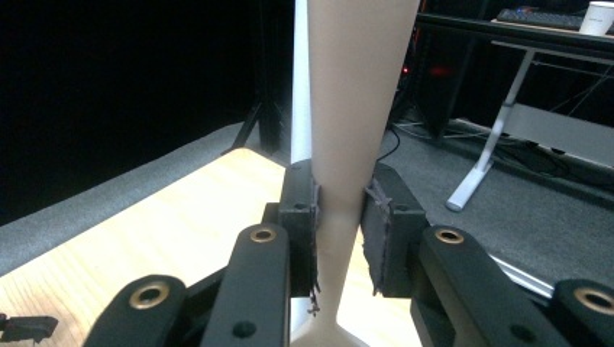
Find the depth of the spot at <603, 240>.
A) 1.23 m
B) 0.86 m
A
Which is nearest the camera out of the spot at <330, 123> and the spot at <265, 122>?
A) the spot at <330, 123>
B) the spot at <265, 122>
A
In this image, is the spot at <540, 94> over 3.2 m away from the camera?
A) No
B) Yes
A
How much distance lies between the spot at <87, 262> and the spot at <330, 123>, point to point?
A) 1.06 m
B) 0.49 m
B
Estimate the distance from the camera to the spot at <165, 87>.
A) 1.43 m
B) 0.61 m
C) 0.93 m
A
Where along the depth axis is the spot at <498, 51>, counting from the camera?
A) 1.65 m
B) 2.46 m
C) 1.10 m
A
